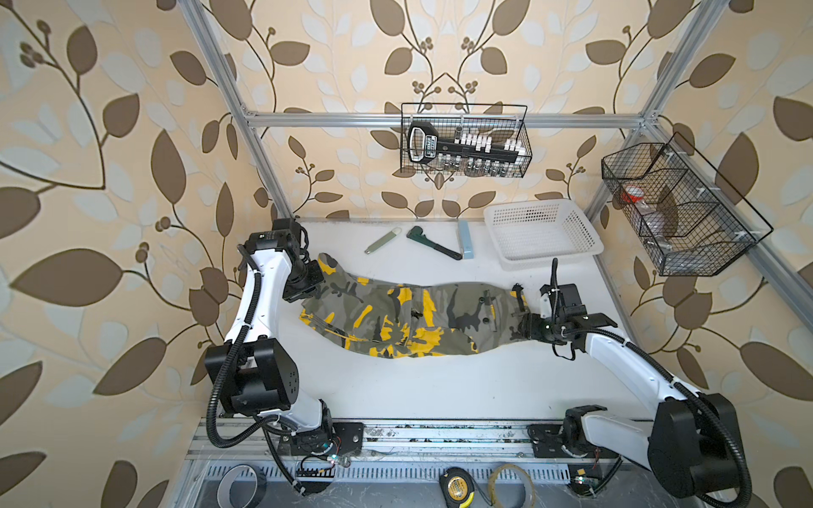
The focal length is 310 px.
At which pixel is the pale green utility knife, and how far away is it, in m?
(388, 236), 1.170 m
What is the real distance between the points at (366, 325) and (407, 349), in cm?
14.4
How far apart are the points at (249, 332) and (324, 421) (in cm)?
34.1
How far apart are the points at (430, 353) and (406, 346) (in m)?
0.069
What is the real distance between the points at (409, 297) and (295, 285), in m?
0.355
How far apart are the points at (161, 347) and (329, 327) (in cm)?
35.7
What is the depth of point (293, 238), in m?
0.604
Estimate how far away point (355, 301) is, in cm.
91.0
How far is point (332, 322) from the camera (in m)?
0.846
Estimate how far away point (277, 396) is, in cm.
45.5
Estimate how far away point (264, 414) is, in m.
0.492
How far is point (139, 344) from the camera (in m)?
0.610
